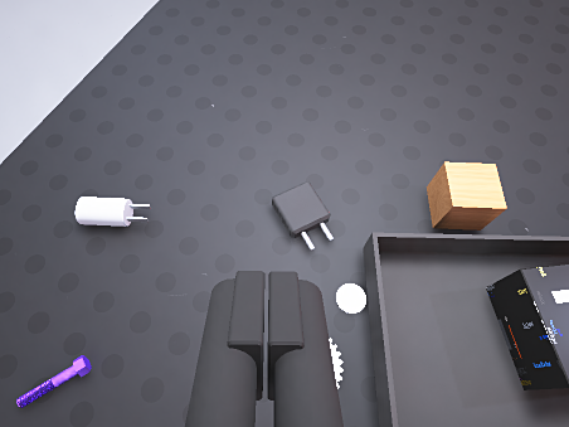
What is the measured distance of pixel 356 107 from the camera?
0.412 m

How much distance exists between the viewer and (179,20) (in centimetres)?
46.6

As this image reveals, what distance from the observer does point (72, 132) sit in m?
0.386

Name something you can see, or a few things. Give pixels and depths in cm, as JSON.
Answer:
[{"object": "bolt", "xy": [61, 378], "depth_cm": 27.6}, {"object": "block", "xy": [465, 195], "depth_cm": 31.8}, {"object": "tray", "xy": [484, 384], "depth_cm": 29.3}, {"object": "plug", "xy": [107, 212], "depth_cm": 32.3}, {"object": "coin", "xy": [350, 299], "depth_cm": 31.8}, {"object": "charger", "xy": [301, 212], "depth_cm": 33.9}]

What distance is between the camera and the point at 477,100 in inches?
16.61

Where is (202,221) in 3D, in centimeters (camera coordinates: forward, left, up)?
(34.7, 7.6, -0.7)

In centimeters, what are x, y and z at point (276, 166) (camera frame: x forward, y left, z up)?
(37.5, 0.9, 4.6)

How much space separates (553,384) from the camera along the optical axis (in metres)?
0.261

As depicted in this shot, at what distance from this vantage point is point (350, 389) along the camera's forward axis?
29.0 cm

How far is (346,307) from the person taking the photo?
31.5 cm

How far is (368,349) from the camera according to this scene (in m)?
0.303
